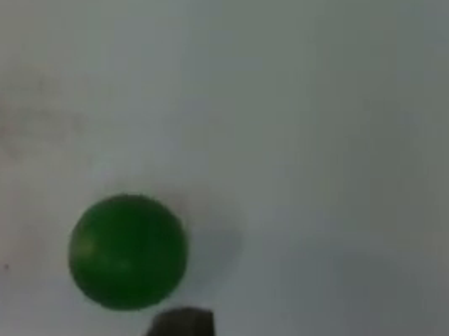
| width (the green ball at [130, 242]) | 4.3 cm |
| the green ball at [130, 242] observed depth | 37.0 cm |
